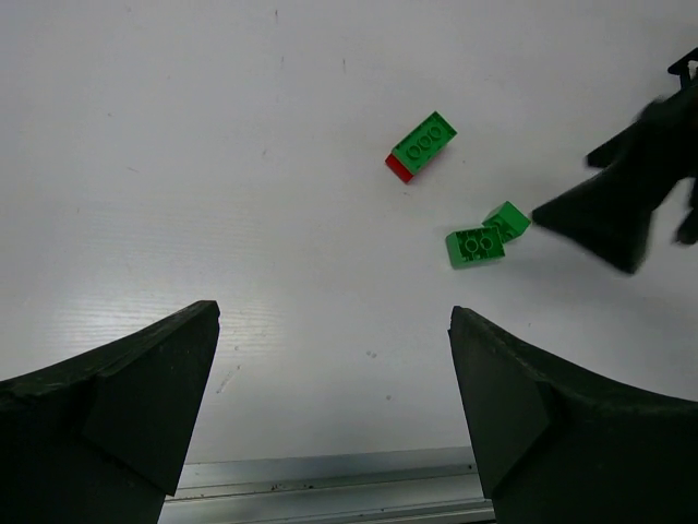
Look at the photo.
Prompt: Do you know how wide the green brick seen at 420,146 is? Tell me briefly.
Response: In reality, the green brick seen at 420,146 is 3.0 centimetres wide.

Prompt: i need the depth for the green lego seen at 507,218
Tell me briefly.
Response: The green lego seen at 507,218 sits 40.7 centimetres from the camera.

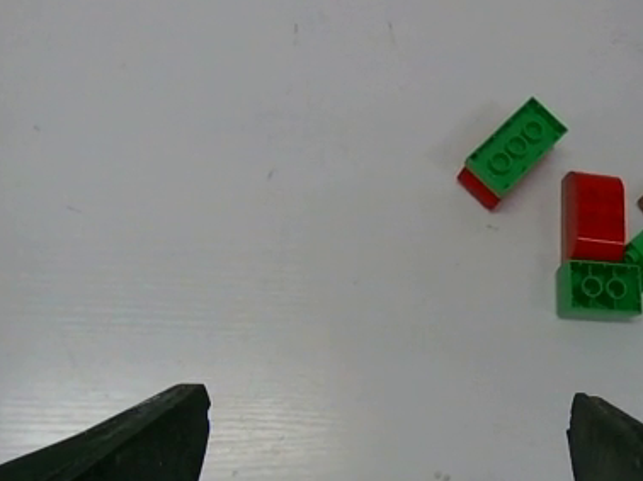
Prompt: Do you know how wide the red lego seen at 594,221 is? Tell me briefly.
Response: In reality, the red lego seen at 594,221 is 3.7 centimetres wide.

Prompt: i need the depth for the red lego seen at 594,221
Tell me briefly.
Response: The red lego seen at 594,221 sits 41.1 centimetres from the camera.

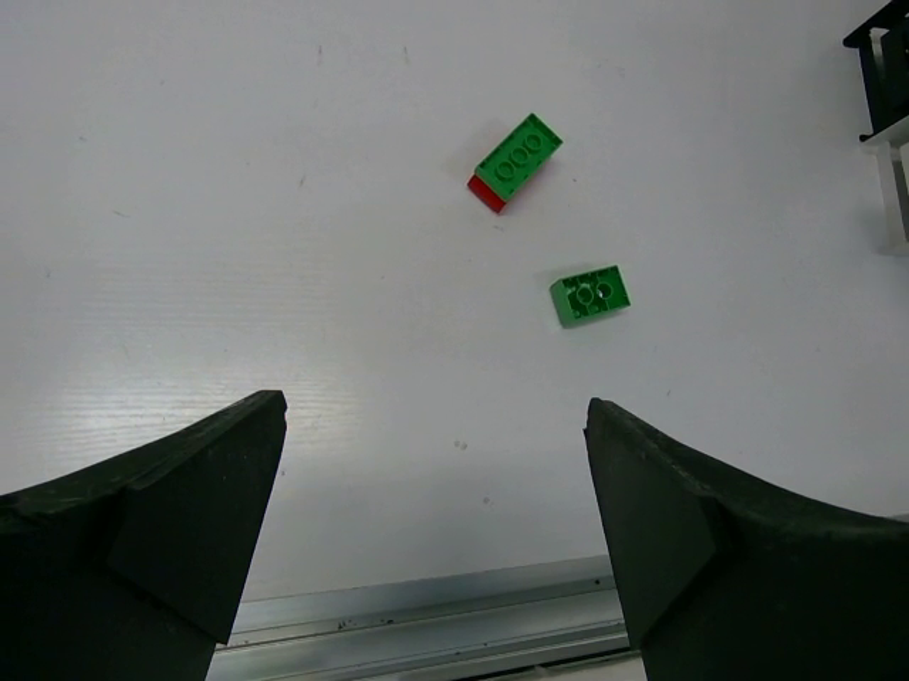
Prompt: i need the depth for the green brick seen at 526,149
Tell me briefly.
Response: The green brick seen at 526,149 sits 39.6 centimetres from the camera.

